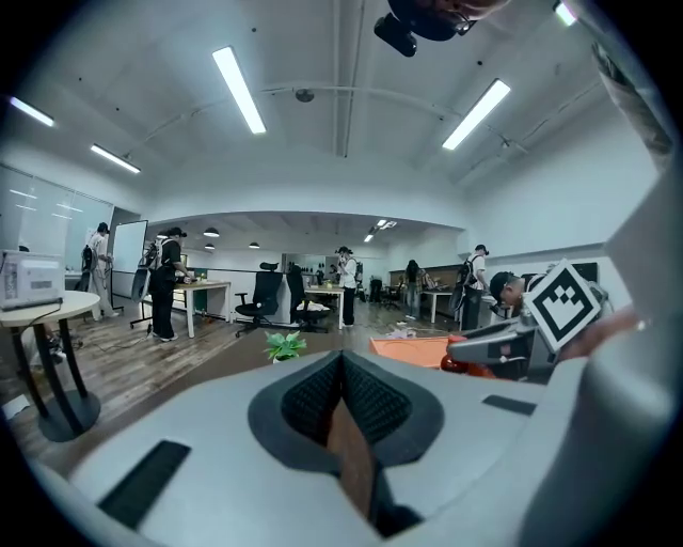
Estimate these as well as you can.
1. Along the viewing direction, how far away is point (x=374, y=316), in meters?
About 4.04 m.
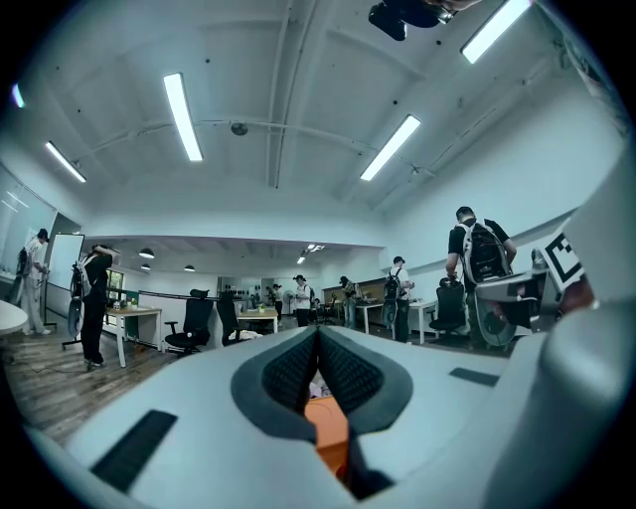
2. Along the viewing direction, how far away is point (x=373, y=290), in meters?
About 4.49 m.
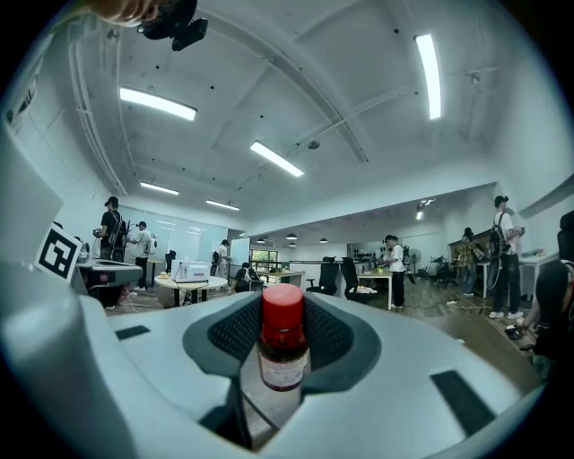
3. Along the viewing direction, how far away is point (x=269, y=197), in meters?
About 5.50 m.
